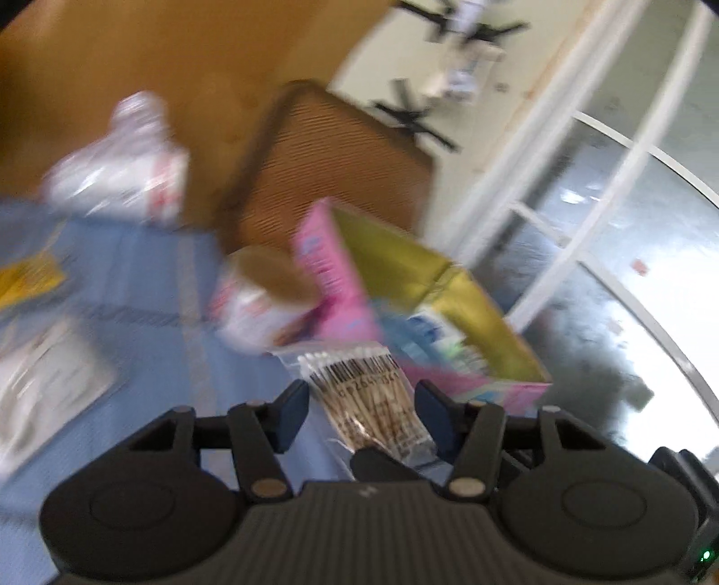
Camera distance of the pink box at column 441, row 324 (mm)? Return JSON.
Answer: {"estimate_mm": 407}
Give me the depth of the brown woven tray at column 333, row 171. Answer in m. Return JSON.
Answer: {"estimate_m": 0.445}
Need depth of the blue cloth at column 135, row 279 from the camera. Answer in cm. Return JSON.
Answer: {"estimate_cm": 24.0}
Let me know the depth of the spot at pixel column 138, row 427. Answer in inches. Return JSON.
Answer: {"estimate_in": 6.1}
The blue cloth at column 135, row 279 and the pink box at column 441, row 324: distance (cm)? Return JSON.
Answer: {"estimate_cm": 34.0}
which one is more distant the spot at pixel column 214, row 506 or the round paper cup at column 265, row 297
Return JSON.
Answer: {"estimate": "round paper cup at column 265, row 297"}
